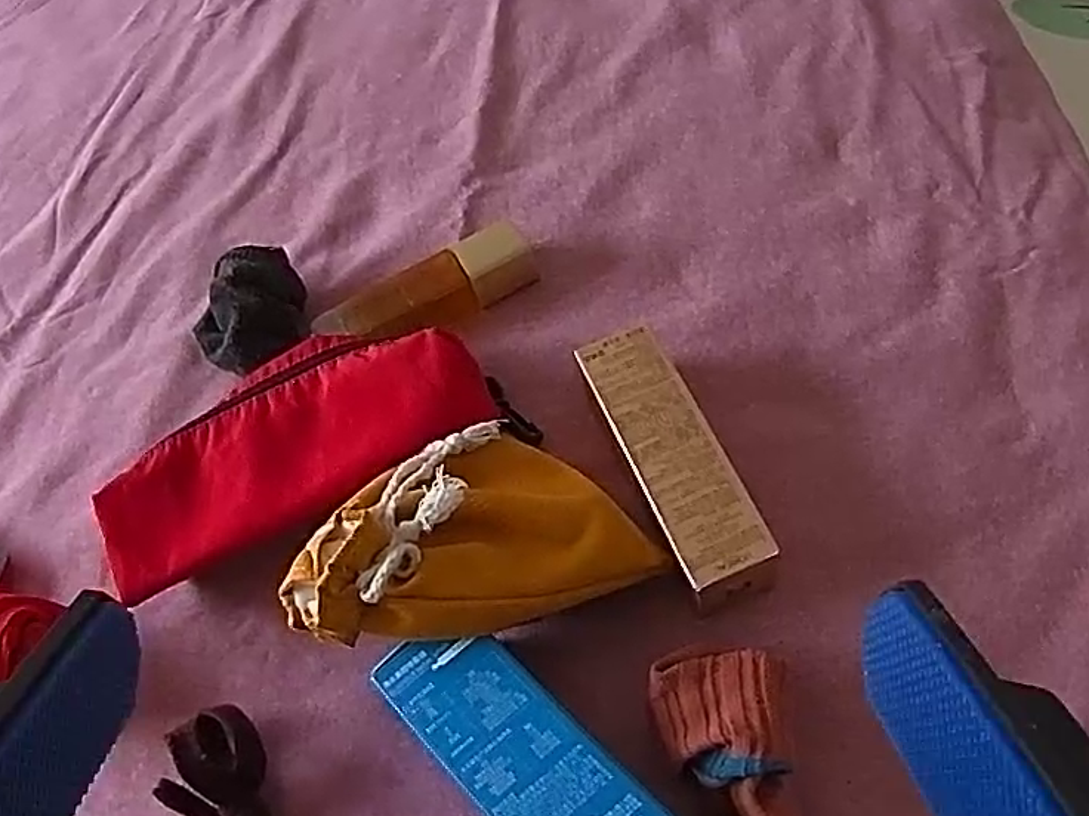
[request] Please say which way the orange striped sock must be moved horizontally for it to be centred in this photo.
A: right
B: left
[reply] B
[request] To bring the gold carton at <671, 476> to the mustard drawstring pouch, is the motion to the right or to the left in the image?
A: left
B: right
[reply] A
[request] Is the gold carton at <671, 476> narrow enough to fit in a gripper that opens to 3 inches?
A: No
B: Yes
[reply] B
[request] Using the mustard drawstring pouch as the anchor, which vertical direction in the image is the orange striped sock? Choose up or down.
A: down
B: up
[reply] A
